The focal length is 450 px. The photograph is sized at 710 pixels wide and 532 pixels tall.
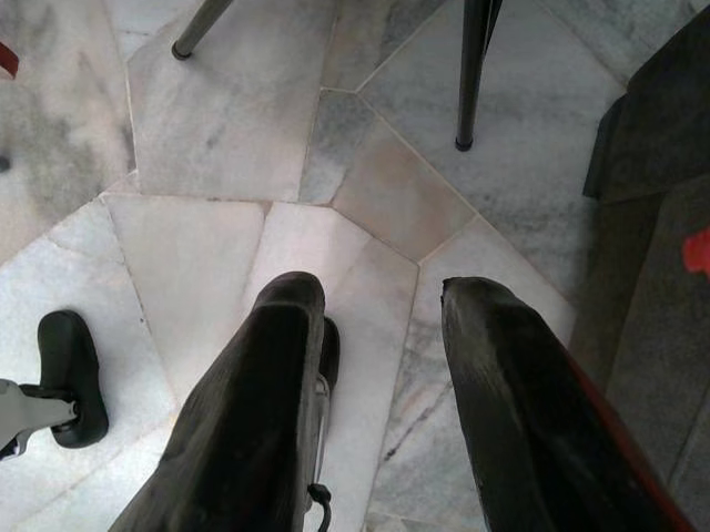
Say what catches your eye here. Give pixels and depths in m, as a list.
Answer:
- floor (200, 232): 0.644 m

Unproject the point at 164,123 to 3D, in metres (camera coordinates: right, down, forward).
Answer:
(-0.271, -0.201, 0.647)

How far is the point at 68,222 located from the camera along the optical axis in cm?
64.2

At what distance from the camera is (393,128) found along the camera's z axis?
0.65 m

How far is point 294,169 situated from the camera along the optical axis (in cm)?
64.8

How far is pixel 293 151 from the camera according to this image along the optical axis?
648mm

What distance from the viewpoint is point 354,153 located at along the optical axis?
0.65 metres

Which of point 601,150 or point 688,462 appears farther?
point 601,150

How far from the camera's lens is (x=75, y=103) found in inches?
25.41

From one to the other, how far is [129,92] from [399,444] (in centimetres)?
65.0

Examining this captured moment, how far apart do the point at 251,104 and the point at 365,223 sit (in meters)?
0.24

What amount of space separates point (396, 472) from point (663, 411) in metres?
0.40

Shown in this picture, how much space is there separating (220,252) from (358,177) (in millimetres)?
229

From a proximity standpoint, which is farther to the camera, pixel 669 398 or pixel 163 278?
pixel 163 278

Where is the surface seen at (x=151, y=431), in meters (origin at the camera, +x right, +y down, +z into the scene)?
(-0.286, 0.248, 0.637)

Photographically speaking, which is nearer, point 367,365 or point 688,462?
point 688,462

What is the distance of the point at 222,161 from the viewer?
64.7 centimetres

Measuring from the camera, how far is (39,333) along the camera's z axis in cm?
62.9
